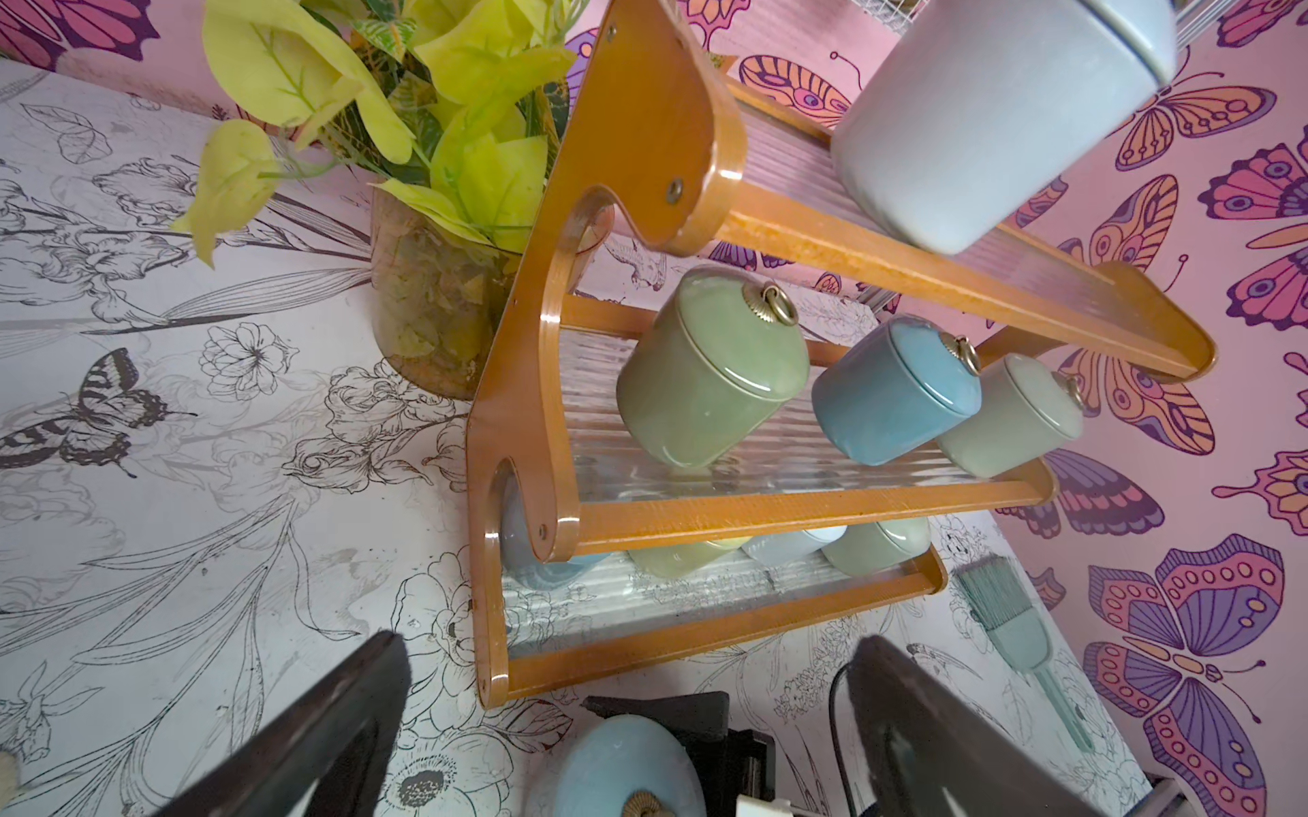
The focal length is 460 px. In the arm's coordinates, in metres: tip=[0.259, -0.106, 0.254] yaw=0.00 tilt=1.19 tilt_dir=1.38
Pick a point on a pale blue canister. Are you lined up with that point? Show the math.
Pale blue canister: pixel (896, 393)
Going straight down, the gripper lands at: (447, 746)
Error right in the image ≈ 0.194 m
Error up in the image ≈ 0.159 m
Image right, in the arm's axes = (cos(yaw), sin(yaw)) = (cos(0.00), sin(0.00)) = (1.000, 0.000)
Image up, in the arm's axes = (-sin(yaw), cos(yaw)) = (0.000, 1.000)
Move = error right · image right + error up · image up = 0.194 · (1.000, 0.000) + 0.159 · (0.000, 1.000) = (0.194, 0.159) m
New position = tip + move = (0.259, -0.106) + (0.194, 0.159) = (0.453, 0.053) m
Distance to move = √(0.194² + 0.159²) = 0.251 m
Lined up (within 0.02 m)? 0.251 ≥ 0.02, so no
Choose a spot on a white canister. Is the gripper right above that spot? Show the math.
White canister: pixel (1029, 421)
Going straight down, the gripper lands at: (447, 746)
Error right in the image ≈ 0.337 m
Error up in the image ≈ 0.181 m
Image right, in the arm's axes = (cos(yaw), sin(yaw)) = (cos(0.00), sin(0.00)) = (1.000, 0.000)
Image up, in the arm's axes = (-sin(yaw), cos(yaw)) = (0.000, 1.000)
Move = error right · image right + error up · image up = 0.337 · (1.000, 0.000) + 0.181 · (0.000, 1.000) = (0.337, 0.181) m
New position = tip + move = (0.259, -0.106) + (0.337, 0.181) = (0.596, 0.075) m
Distance to move = √(0.337² + 0.181²) = 0.383 m
Lined up (within 0.02 m)? 0.383 ≥ 0.02, so no
